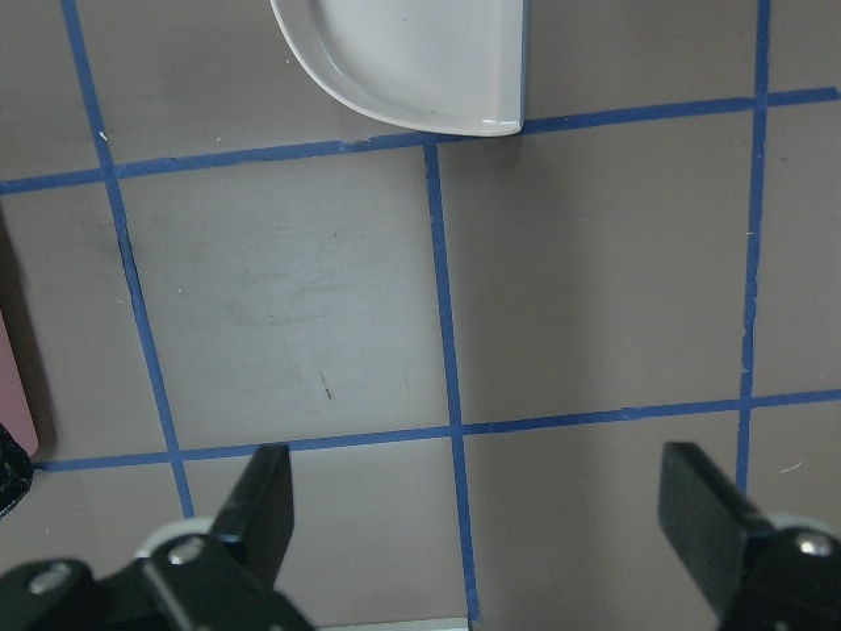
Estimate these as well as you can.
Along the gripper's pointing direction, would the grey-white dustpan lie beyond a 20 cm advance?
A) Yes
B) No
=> A
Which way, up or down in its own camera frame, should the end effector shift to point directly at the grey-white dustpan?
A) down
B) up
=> B
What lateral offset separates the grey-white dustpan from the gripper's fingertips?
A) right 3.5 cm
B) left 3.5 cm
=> B
